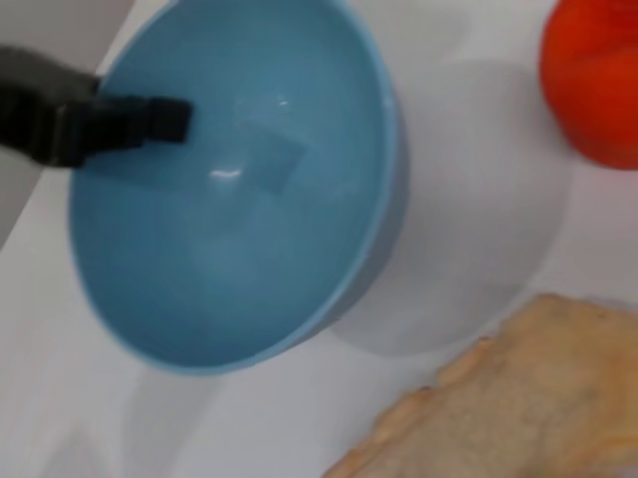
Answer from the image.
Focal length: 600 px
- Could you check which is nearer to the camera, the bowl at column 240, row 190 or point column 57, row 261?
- The bowl at column 240, row 190
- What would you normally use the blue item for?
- It's a bowl, normally used for holding or serving food.
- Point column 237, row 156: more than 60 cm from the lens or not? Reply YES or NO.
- NO
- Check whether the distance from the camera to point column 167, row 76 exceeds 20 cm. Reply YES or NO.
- YES
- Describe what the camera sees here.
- A dark gripper is at the rim of a tilted blue bowl over a white surface, with a shiny red object at the top right and a tan, pastry-like item at the bottom right.
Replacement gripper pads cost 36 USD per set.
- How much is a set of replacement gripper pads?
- 36 USD
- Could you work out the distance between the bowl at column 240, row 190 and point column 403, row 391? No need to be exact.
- 13 cm
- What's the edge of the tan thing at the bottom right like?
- It has a bumpy, crimped-looking edge.
